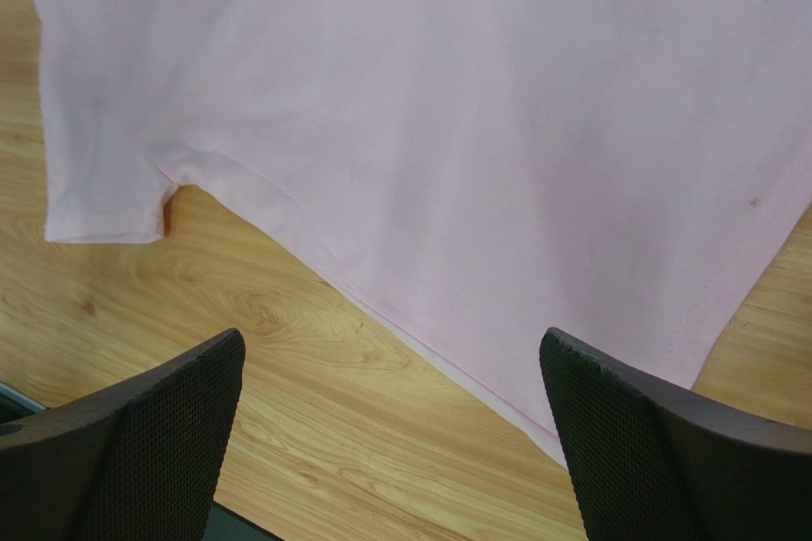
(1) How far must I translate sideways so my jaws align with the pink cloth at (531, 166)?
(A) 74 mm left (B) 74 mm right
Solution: B
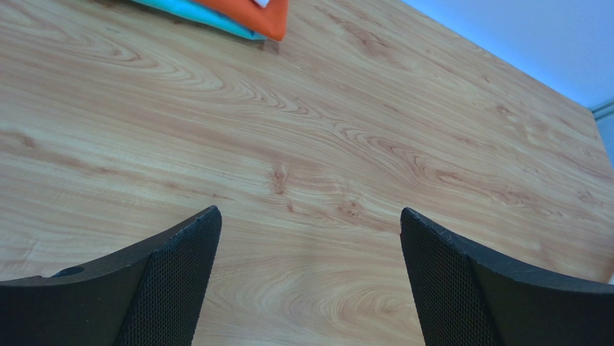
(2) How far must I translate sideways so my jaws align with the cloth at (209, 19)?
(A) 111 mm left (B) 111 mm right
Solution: A
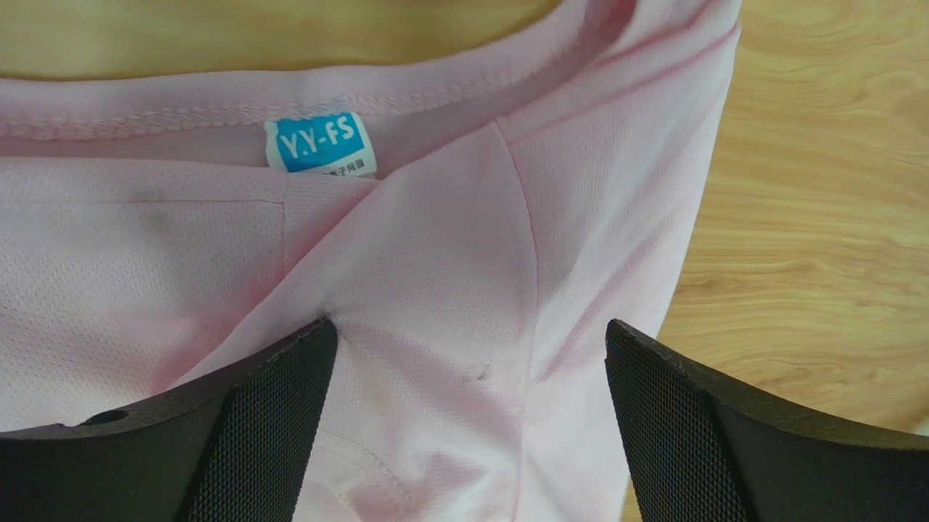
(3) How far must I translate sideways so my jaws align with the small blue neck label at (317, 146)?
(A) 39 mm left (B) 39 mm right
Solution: A
